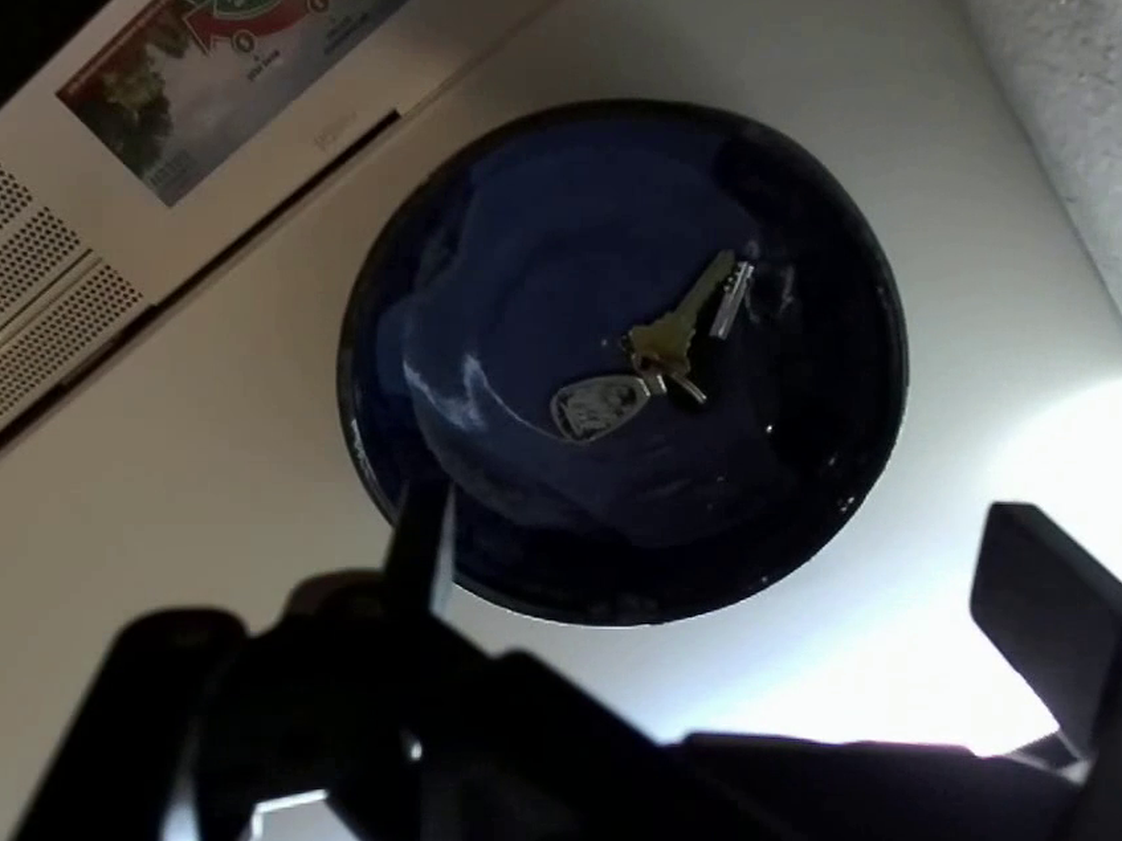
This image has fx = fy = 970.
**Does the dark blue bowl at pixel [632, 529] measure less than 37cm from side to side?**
Yes.

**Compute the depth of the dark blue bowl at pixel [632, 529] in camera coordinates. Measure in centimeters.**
39cm.

